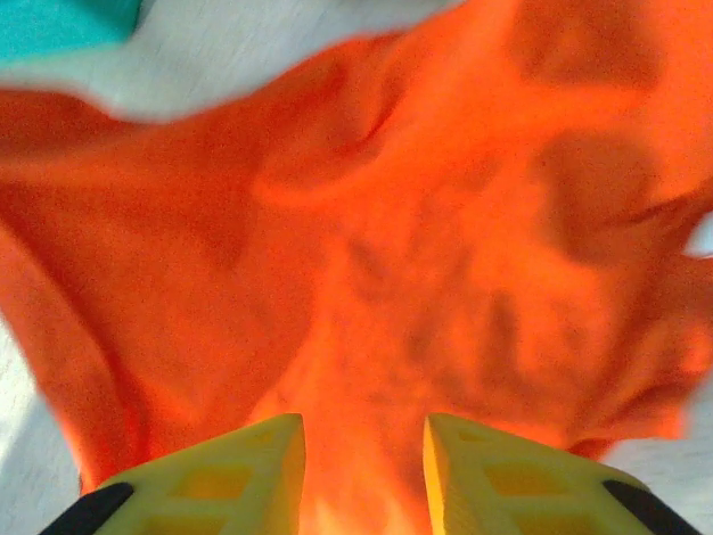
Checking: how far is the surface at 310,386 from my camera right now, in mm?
It's roughly 299 millimetres from the lens.
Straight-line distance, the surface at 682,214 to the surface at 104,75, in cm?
~51 centimetres
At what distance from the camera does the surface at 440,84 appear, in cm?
29 centimetres from the camera.
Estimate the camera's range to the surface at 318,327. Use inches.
The depth is 12 inches.
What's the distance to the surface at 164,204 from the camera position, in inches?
The depth is 13 inches.
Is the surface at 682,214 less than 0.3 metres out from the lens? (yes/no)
yes
